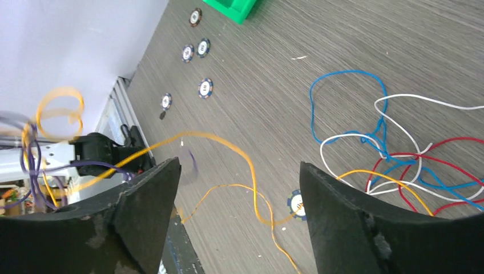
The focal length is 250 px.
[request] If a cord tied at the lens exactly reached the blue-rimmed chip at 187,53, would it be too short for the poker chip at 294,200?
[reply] no
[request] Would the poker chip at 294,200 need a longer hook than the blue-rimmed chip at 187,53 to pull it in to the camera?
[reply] no
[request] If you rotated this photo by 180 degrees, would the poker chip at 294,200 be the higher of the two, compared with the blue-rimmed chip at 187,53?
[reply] yes
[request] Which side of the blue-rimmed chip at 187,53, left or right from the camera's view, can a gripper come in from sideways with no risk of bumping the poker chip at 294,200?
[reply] left
